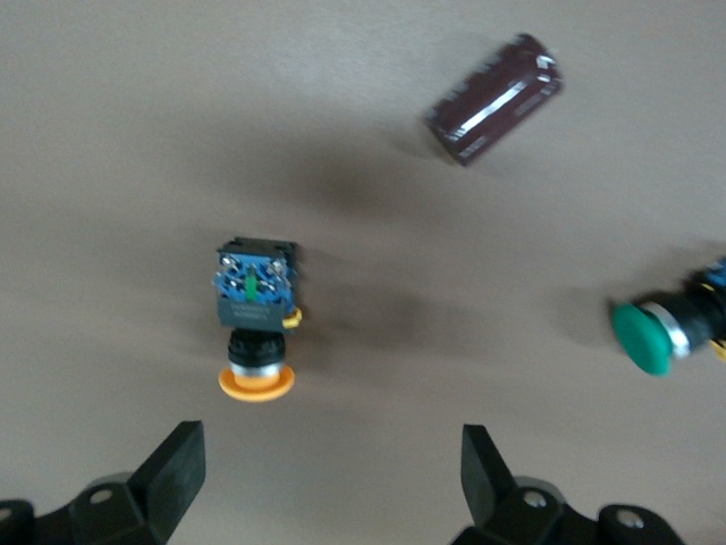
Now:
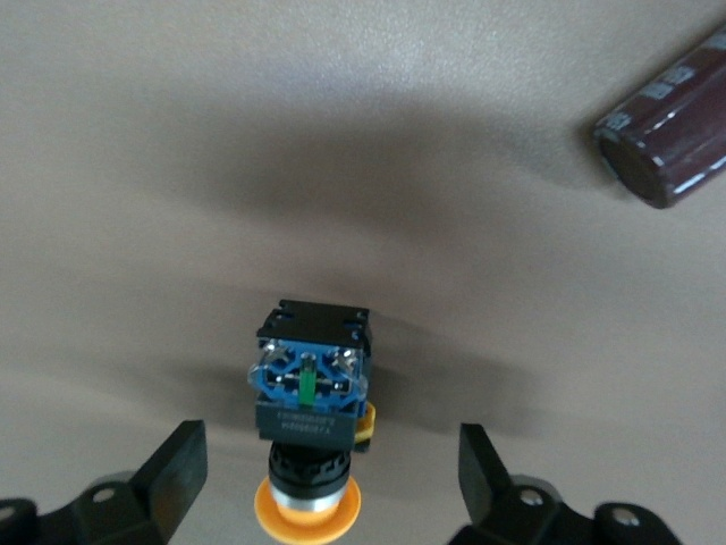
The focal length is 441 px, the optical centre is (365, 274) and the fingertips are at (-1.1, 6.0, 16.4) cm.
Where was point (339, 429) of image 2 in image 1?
[272, 316]
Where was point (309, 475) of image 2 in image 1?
[254, 350]
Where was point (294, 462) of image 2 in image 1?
[244, 342]
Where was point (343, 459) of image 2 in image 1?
[278, 342]
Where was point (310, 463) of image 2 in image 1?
[254, 342]
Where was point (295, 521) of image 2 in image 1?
[246, 386]
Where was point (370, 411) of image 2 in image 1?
[297, 312]
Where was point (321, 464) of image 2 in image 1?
[262, 343]
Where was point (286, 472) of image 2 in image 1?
[239, 350]
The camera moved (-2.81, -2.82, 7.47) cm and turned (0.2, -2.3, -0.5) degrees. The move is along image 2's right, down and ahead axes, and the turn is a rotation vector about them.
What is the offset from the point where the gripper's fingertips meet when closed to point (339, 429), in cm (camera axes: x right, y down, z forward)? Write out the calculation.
Match in image 1: (272, 316)
Lens distortion: small
Corrected for the turn = (272, 316) rotated by (-0.2, 2.3, 0.5) degrees = (290, 316)
Disparity in y = 316 - 429 = -113 px
Pixels from centre = 316 - 274 = 42 px
Depth = (focal length * move down - pixels from centre * move ahead) / disparity = (441 * (-2.82) - 42 * 7.47) / (-113) = (-1243.62 - 313.74) / (-113) = -1557.36 / (-113) = 13.8 cm
Right of the camera = (x - centre x) * depth / focal length = (339 - 365) * 13.8 / 441 = -0.8 cm
Down from the camera = (y - centre y) * depth / focal length = (429 - 274) * 13.8 / 441 = 4.9 cm
Offset = (right, down, depth) - fingertips = (-0.8, 4.9, 13.8) - (-1.1, 6.0, 16.4) = (0.3, -1.1, -2.6) cm
If I closed now, would that point be between the fingertips? maybe
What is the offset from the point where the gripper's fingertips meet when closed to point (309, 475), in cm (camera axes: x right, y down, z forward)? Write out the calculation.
Match in image 1: (254, 350)
Lens distortion: small
Corrected for the turn = (254, 350) rotated by (-0.2, 2.3, 0.5) degrees = (272, 350)
Disparity in y = 350 - 475 = -125 px
Pixels from centre = 350 - 274 = 76 px
Depth = (focal length * move down - pixels from centre * move ahead) / disparity = (441 * (-2.82) - 76 * 7.47) / (-125) = (-1243.62 - 567.72) / (-125) = -1811.34 / (-125) = 14.5 cm
Right of the camera = (x - centre x) * depth / focal length = (309 - 365) * 14.5 / 441 = -1.8 cm
Down from the camera = (y - centre y) * depth / focal length = (475 - 274) * 14.5 / 441 = 6.6 cm
Offset = (right, down, depth) - fingertips = (-1.8, 6.6, 14.5) - (-1.1, 6.0, 16.4) = (-0.7, 0.6, -1.9) cm
If I closed now, would that point be between the fingertips? yes
